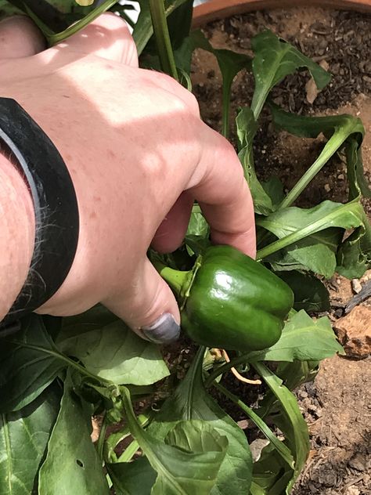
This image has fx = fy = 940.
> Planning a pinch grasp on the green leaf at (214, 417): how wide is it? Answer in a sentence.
That'd be about 28 mm.
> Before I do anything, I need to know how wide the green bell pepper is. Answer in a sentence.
I'd say 35 mm.
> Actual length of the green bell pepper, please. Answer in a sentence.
I make the green bell pepper about 51 mm.
